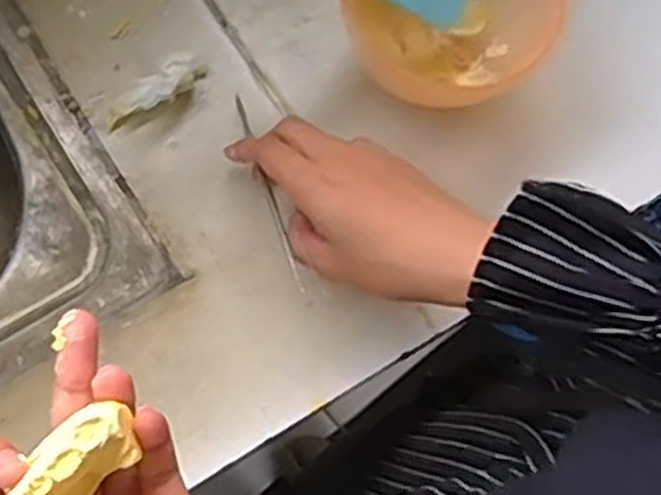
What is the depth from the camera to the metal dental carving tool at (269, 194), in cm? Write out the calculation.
Edge pixels: (235, 96), (304, 294)
Physical size across the line of sight: about 11.9 cm
Size in the image = sqrt((304 - 235)^2 + (294 - 96)^2) = 210 px
Focal length: about 860 px
Depth = focal length * physical size / size in the image = 860 * 11.9 / 210 = 48.7 cm
